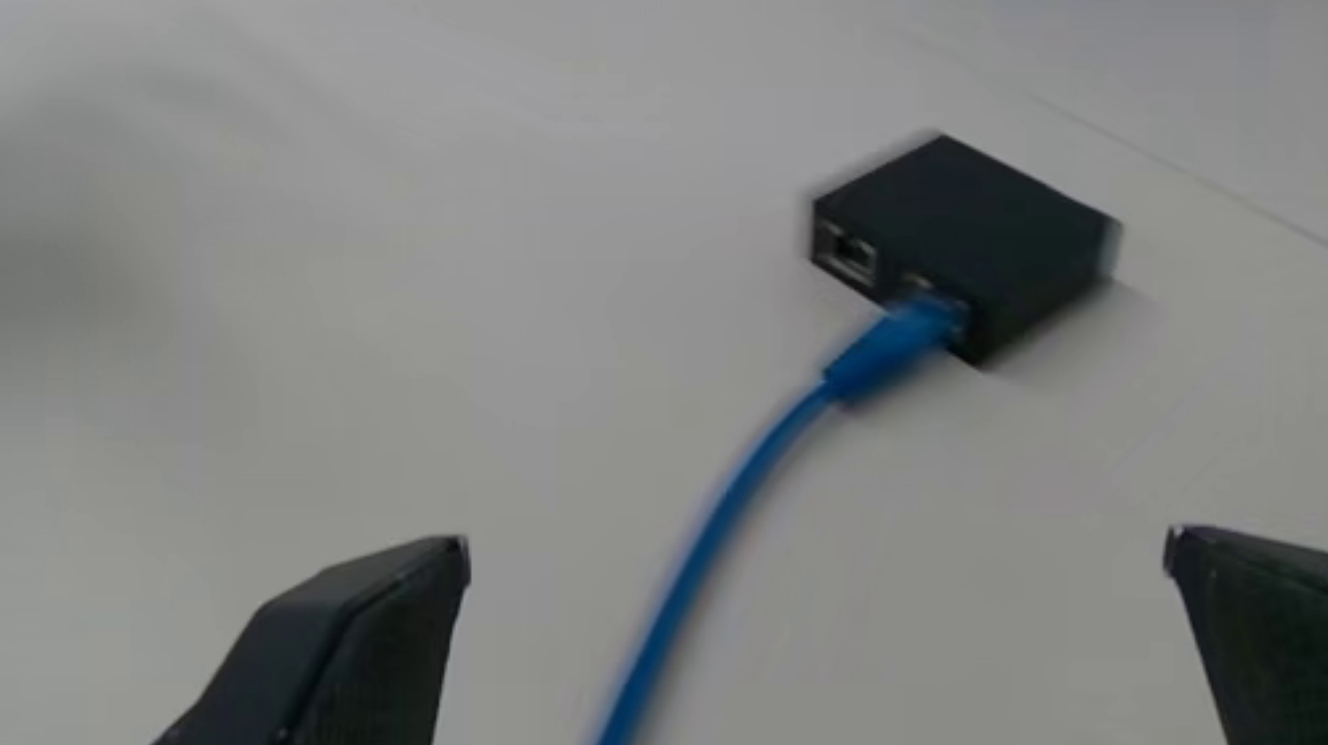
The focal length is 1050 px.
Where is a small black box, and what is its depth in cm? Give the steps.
Position in the image: (943, 219)
Opposite edges: (859, 175), (1063, 305)
Apparent size = √((1063 - 859)² + (305 - 175)²) = 242 px
Actual size ≈ 5.7 cm
Depth = focal length · actual size / apparent size = 1050 · 5.7 / 242 = 24.7 cm
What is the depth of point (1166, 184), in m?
0.279
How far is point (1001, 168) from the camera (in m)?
0.250
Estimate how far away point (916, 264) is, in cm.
22.5
